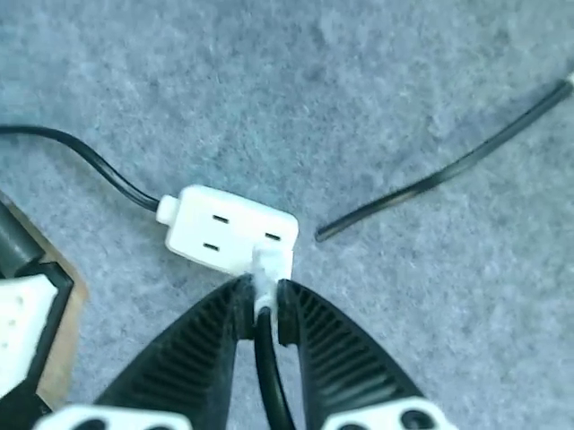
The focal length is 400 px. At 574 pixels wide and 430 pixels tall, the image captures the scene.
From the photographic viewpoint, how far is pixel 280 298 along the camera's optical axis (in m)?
0.121

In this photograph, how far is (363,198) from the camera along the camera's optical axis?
169 millimetres

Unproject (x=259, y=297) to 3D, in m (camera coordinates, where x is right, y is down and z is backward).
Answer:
(-0.012, 0.025, -0.123)

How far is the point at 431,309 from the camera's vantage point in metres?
0.179

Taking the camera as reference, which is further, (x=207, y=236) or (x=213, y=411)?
(x=207, y=236)

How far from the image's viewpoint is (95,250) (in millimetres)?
170

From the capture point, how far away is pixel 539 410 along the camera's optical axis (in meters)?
0.188

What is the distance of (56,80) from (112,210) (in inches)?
2.13

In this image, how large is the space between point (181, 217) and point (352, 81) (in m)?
0.084

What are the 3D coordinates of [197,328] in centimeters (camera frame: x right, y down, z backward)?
(-2.5, 2.8, -10.1)

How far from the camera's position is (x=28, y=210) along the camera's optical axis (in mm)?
166

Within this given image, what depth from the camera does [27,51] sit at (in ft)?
0.511

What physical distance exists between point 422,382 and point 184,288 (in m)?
0.115

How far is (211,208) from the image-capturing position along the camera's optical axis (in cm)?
14.5

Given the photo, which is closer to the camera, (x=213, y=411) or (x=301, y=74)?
(x=213, y=411)

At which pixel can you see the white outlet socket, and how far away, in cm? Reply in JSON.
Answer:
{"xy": [224, 230], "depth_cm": 14.7}

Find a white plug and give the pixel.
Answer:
(264, 268)

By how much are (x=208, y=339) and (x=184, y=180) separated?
0.085 meters

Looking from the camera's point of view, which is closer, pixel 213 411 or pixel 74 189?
pixel 213 411
